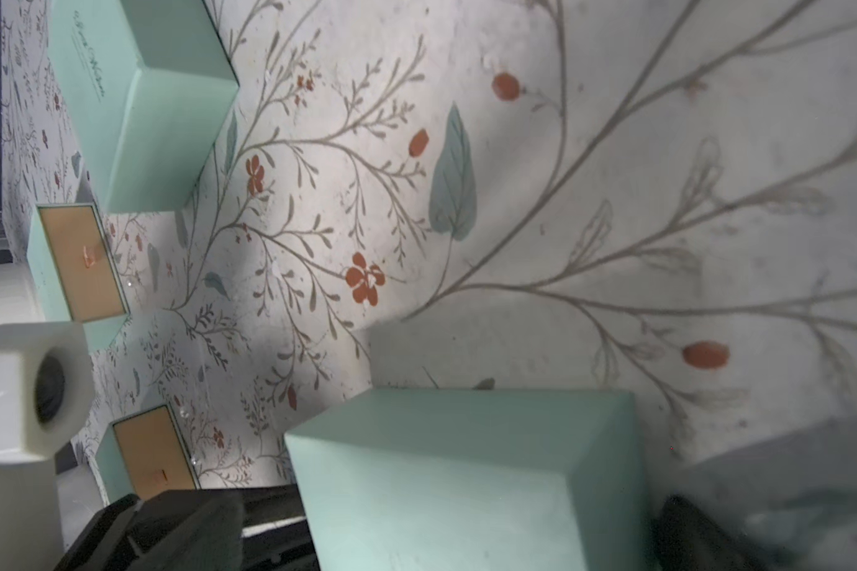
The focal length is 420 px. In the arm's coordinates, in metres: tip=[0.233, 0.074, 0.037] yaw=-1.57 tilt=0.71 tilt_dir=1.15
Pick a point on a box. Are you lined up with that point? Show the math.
Box: pixel (79, 288)
Going straight down, the gripper lands at: (454, 521)
Gap right in the picture ≈ -0.355 m
Gap up in the picture ≈ 0.002 m
Picture right, in the arm's axes = (cos(yaw), sin(yaw)) = (cos(-1.57), sin(-1.57)) = (0.001, -1.000)
Picture up, in the arm's axes = (-sin(yaw), cos(yaw)) = (1.000, 0.001)
Move = gap right × picture right + gap up × picture up = -0.355 × (0.001, -1.000) + 0.002 × (1.000, 0.001) = (0.002, 0.355) m
New position = tip + move = (0.233, 0.074) + (0.002, 0.355) = (0.235, 0.429) m
Distance to move = √(0.002² + 0.355²) = 0.355 m
Lined up (within 0.02 m)? 0.355 ≥ 0.02, so no
